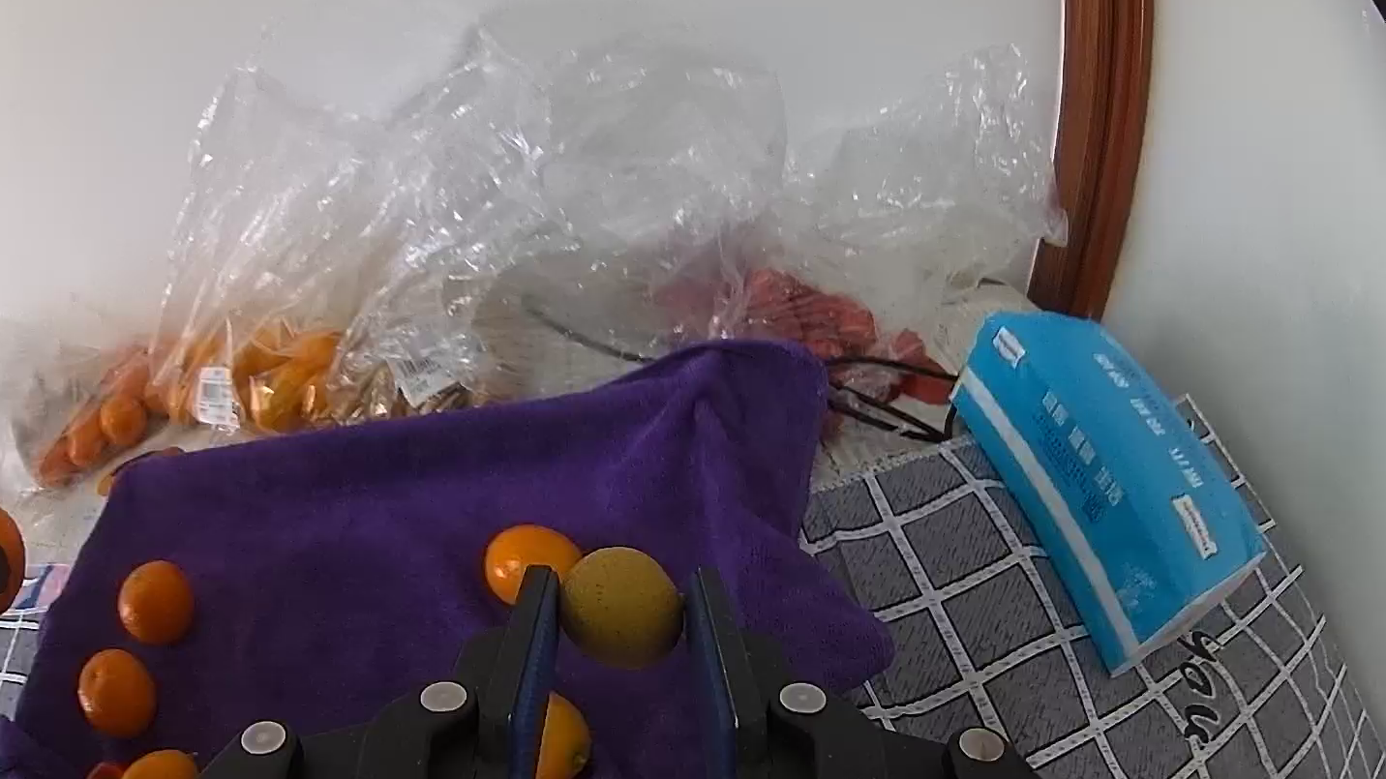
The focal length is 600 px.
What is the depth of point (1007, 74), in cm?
25.1
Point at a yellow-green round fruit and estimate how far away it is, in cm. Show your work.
Location: (621, 606)
Endpoints: (580, 559), (662, 658)
Size in the image = √((662 - 580)² + (658 - 559)²) = 129 px
True size ≈ 2.6 cm
Distance from the camera = focal length · true size / size in the image = 600 · 2.6 / 129 = 12.1 cm
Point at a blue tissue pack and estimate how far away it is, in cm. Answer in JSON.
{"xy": [1106, 472], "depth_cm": 16.3}
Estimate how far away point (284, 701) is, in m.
0.192
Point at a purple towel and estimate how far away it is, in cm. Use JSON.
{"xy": [380, 491], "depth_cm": 26.9}
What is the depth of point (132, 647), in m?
0.204
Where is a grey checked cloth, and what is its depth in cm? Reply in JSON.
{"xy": [1046, 645], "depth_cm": 16.7}
